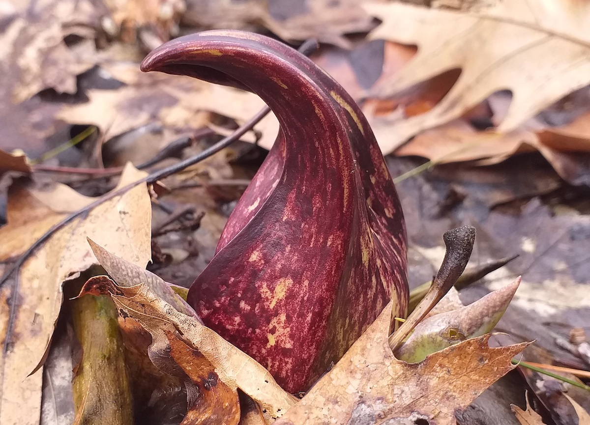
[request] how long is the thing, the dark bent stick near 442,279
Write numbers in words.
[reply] Four centimetres
